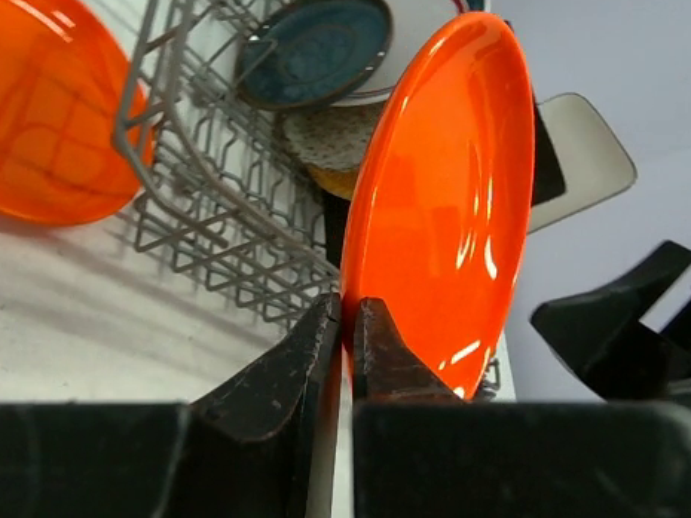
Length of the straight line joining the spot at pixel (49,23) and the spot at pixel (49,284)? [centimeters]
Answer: roughly 15.0 cm
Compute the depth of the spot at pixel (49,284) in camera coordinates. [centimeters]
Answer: roughly 29.9 cm
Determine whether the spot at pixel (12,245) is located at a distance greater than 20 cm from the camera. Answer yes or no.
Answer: yes
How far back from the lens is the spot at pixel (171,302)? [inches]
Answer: roughly 14.3 in
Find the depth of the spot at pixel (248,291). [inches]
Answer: roughly 16.2 in
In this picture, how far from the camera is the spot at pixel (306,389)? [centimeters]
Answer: roughly 8.7 cm
